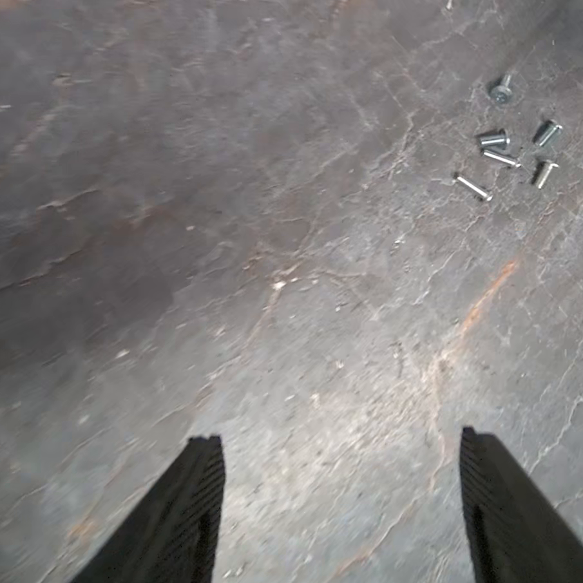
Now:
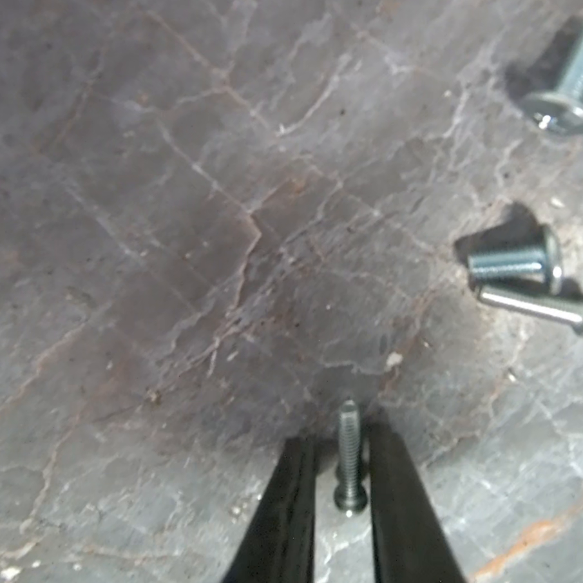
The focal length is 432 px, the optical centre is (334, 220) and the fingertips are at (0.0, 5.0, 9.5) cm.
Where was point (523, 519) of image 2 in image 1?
[503, 259]
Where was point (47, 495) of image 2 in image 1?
[310, 236]
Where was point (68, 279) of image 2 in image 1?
[343, 131]
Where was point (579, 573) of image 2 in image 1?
[525, 290]
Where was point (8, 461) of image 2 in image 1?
[296, 215]
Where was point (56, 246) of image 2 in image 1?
[341, 119]
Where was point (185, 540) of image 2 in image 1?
[369, 266]
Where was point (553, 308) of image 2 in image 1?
[506, 159]
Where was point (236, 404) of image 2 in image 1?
[398, 193]
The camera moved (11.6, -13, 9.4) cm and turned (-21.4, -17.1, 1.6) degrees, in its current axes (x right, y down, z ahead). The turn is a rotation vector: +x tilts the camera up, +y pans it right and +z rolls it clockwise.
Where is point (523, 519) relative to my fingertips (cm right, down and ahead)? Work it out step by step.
Same point in image 1: (503, 259)
Lens distortion: small
Without the rotation = (503, 259) rotated by (21.4, 17.1, -1.6) degrees = (690, 76)
Parallax in y = 76 - 519 = -443 px
Pixels from centre = 76 - 220 = -144 px
Depth = (focal length * move down - pixels from centre * move ahead) / parallax = (432 * (-13) - (-144) * 9.4) / (-443) = (-5616 - (-1353.6)) / (-443) = -4262.4 / (-443) = 9.6 cm
Right of the camera: about 4.2 cm
Down from the camera: about 6.3 cm
Offset = (right, down, depth) - fingertips = (4.2, 6.3, 9.6) - (0.0, 5.0, 9.5) = (4.2, 1.3, 0.1) cm
Is that point where the fingertips would close? maybe
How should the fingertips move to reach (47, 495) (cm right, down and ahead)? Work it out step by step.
Same point in image 1: (310, 236)
Lens distortion: small
Without the rotation = (310, 236) rotated by (21.4, 17.1, -1.6) degrees = (443, 64)
Parallax in y = 64 - 495 = -431 px
Pixels from centre = 64 - 220 = -156 px
Depth = (focal length * move down - pixels from centre * move ahead) / parallax = (432 * (-13) - (-156) * 9.4) / (-431) = (-5616 - (-1466.4)) / (-431) = -4149.6 / (-431) = 9.6 cm
Right of the camera: about -6.4 cm
Down from the camera: about 5.8 cm
Offset = (right, down, depth) - fingertips = (-6.4, 5.8, 9.6) - (0.0, 5.0, 9.5) = (-6.4, 0.8, 0.1) cm
Is that point where the fingertips would close? no
